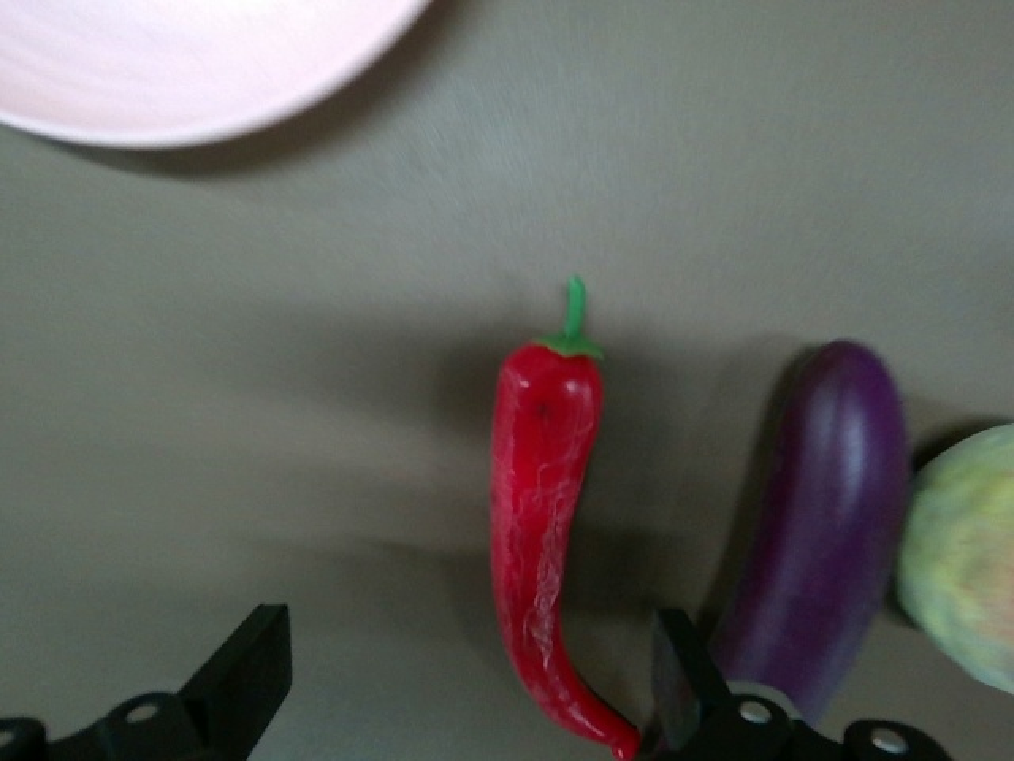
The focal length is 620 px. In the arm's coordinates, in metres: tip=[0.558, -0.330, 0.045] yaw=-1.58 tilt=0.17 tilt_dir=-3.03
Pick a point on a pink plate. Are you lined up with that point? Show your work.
Pink plate: pixel (175, 64)
Going straight down, the gripper lands at: (478, 529)
Error right in the picture ≈ -0.080 m
Error up in the picture ≈ 0.147 m
Picture right, in the arm's axes = (cos(yaw), sin(yaw)) = (cos(-1.58), sin(-1.58)) = (-0.009, -1.000)
Picture up, in the arm's axes = (-sin(yaw), cos(yaw)) = (1.000, -0.009)
Move = error right × picture right + error up × picture up = -0.080 × (-0.009, -1.000) + 0.147 × (1.000, -0.009) = (0.148, 0.079) m
Goal = tip + move = (0.558, -0.330) + (0.148, 0.079) = (0.706, -0.251) m
Distance to move = √(0.148² + 0.079²) = 0.168 m
Lined up (within 0.02 m)? 0.168 ≥ 0.02, so no
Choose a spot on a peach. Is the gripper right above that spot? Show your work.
Peach: pixel (967, 555)
Going straight down, the gripper lands at: (478, 529)
Error right in the picture ≈ 0.138 m
Error up in the picture ≈ 0.010 m (measured in the arm's xy plane; from this camera angle, the point appears below the landing spot)
Picture right, in the arm's axes = (cos(yaw), sin(yaw)) = (cos(-1.58), sin(-1.58)) = (-0.009, -1.000)
Picture up, in the arm's axes = (-sin(yaw), cos(yaw)) = (1.000, -0.009)
Move = error right × picture right + error up × picture up = 0.138 × (-0.009, -1.000) + 0.010 × (1.000, -0.009) = (0.009, -0.138) m
Goal = tip + move = (0.558, -0.330) + (0.009, -0.138) = (0.567, -0.468) m
Distance to move = √(0.009² + (-0.138)²) = 0.138 m
Lined up (within 0.02 m)? 0.138 ≥ 0.02, so no
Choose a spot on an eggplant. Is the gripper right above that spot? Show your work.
Eggplant: pixel (824, 523)
Going straight down, the gripper lands at: (478, 529)
Error right in the picture ≈ 0.103 m
Error up in the picture ≈ 0.016 m
Picture right, in the arm's axes = (cos(yaw), sin(yaw)) = (cos(-1.58), sin(-1.58)) = (-0.009, -1.000)
Picture up, in the arm's axes = (-sin(yaw), cos(yaw)) = (1.000, -0.009)
Move = error right × picture right + error up × picture up = 0.103 × (-0.009, -1.000) + 0.016 × (1.000, -0.009) = (0.015, -0.103) m
Goal = tip + move = (0.558, -0.330) + (0.015, -0.103) = (0.573, -0.433) m
Distance to move = √(0.015² + (-0.103)²) = 0.104 m
Lined up (within 0.02 m)? 0.104 ≥ 0.02, so no
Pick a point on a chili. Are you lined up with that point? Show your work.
Chili: pixel (542, 523)
Going straight down, the gripper lands at: (478, 529)
Error right in the picture ≈ 0.020 m
Error up in the picture ≈ 0.015 m
Picture right, in the arm's axes = (cos(yaw), sin(yaw)) = (cos(-1.58), sin(-1.58)) = (-0.009, -1.000)
Picture up, in the arm's axes = (-sin(yaw), cos(yaw)) = (1.000, -0.009)
Move = error right × picture right + error up × picture up = 0.020 × (-0.009, -1.000) + 0.015 × (1.000, -0.009) = (0.015, -0.020) m
Goal = tip + move = (0.558, -0.330) + (0.015, -0.020) = (0.573, -0.350) m
Distance to move = √(0.015² + (-0.020)²) = 0.025 m
Lined up (within 0.02 m)? 0.025 ≥ 0.02, so no
